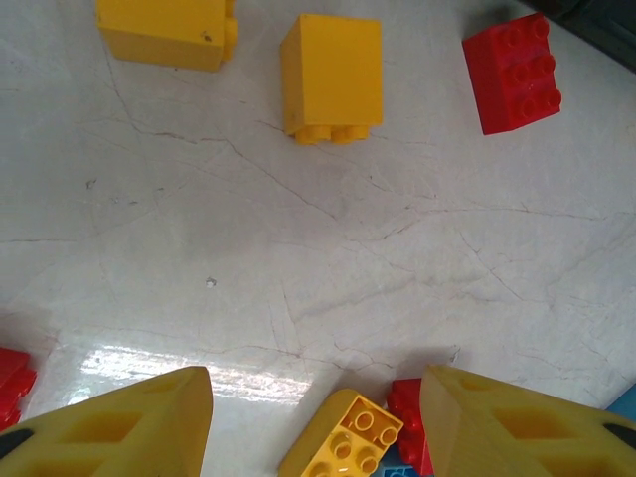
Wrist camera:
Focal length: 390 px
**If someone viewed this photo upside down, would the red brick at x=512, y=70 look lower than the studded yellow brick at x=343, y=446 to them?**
yes

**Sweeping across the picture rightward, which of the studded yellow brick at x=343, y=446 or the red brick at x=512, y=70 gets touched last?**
the red brick

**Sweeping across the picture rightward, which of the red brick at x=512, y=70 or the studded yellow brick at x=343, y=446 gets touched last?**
the red brick

